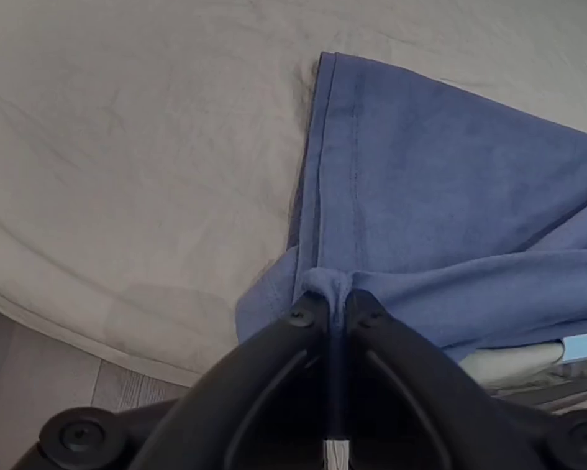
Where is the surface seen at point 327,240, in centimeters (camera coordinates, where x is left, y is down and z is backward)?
(-1.5, 0.3, -16.0)

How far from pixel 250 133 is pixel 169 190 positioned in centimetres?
5.6

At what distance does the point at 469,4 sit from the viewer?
318 mm

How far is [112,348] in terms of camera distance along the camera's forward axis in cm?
14.1

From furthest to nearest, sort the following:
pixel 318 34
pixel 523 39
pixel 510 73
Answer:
pixel 523 39, pixel 510 73, pixel 318 34

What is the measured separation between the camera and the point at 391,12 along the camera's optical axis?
0.273m

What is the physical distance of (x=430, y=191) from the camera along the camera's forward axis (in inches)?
7.17

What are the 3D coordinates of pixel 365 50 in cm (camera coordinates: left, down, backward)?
(-5.4, -13.9, -23.8)

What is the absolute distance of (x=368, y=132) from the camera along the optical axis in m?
0.190

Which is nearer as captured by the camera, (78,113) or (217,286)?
(217,286)

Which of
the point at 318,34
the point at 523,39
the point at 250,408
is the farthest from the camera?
the point at 523,39

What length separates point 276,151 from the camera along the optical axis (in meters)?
0.187

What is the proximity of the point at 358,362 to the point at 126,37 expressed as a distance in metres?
0.246

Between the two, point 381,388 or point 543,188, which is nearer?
point 381,388

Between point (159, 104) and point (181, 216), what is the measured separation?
0.242 feet

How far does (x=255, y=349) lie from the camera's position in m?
0.084

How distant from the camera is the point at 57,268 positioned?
142 millimetres

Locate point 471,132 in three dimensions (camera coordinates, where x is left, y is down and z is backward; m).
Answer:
(-0.116, -0.063, -0.203)

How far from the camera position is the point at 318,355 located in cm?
9.0

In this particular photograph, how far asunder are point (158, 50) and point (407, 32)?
210 mm

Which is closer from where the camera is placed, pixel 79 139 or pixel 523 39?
pixel 79 139

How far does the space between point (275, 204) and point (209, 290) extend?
53mm

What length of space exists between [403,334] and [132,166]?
15.0 cm
